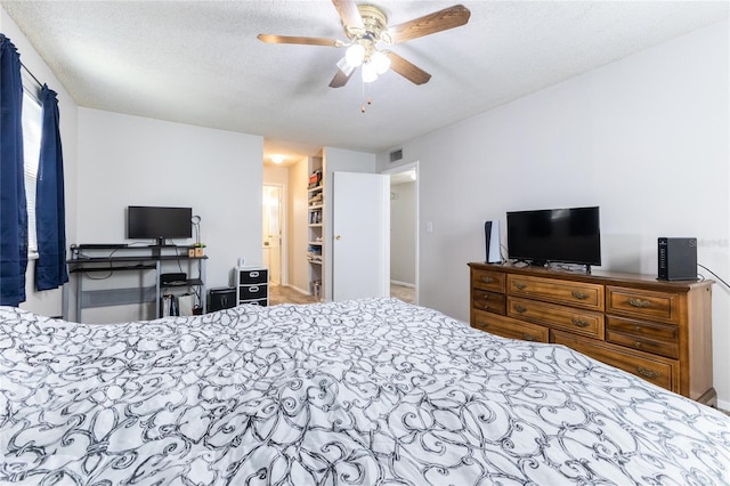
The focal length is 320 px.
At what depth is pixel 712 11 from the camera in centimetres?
194

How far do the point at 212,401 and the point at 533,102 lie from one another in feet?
11.3

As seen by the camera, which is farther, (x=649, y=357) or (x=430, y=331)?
(x=649, y=357)

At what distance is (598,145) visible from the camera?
2.59m

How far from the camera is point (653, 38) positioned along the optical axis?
220 cm

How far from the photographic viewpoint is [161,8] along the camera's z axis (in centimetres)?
194

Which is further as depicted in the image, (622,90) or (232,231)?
(232,231)

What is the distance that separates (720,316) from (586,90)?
1.89 meters

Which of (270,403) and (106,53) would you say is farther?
(106,53)

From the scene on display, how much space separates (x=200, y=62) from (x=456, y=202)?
2.90m

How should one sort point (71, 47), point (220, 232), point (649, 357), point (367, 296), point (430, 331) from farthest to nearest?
point (367, 296) > point (220, 232) > point (71, 47) > point (649, 357) > point (430, 331)

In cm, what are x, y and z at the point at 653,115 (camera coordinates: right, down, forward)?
(208, -92, 230)

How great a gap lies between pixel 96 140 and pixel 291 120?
2163 mm

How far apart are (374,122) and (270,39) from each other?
212 cm

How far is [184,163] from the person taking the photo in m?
3.99

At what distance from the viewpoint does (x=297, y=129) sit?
13.5 feet

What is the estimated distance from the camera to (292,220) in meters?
6.39

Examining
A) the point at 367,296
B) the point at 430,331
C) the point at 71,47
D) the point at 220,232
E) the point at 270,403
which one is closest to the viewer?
the point at 270,403

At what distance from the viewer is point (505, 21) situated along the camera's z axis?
79.1 inches

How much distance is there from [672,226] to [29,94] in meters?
4.75

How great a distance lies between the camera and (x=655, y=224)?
2295mm

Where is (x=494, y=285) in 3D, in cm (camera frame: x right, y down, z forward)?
(115, 38, 285)

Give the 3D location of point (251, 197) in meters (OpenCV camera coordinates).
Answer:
(-1.56, -0.62, 4.40)
